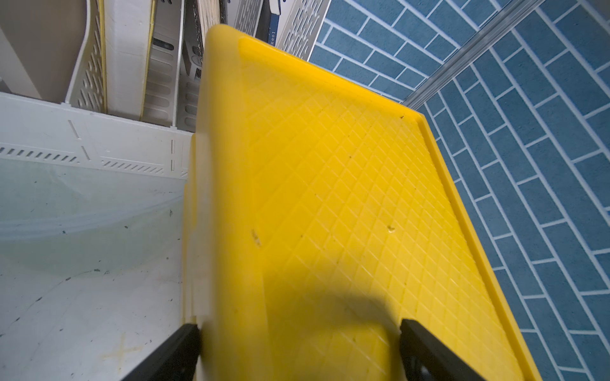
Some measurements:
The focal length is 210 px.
Is the pulled-out yellow plastic drawer at (340, 246) still farther away than 30 mm along the line the tool tip is pointing? No
up or down in the picture so the gripper points at the pulled-out yellow plastic drawer at (340, 246) Up
Say whether the arm needs to shift left or right to align with the pulled-out yellow plastic drawer at (340, 246). Right
